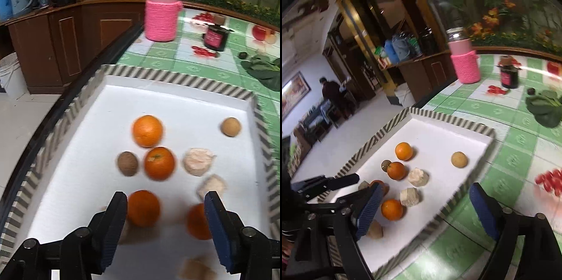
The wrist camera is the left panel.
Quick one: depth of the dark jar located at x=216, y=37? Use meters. 0.377 meters
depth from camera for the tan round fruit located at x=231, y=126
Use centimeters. 21.6 centimeters
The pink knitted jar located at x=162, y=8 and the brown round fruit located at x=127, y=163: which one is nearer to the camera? the brown round fruit
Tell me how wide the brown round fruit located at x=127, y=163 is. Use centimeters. 2.1 centimeters
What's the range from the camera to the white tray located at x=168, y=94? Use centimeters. 26.4 centimeters
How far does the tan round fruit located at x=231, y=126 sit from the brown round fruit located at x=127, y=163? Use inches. 5.1 inches
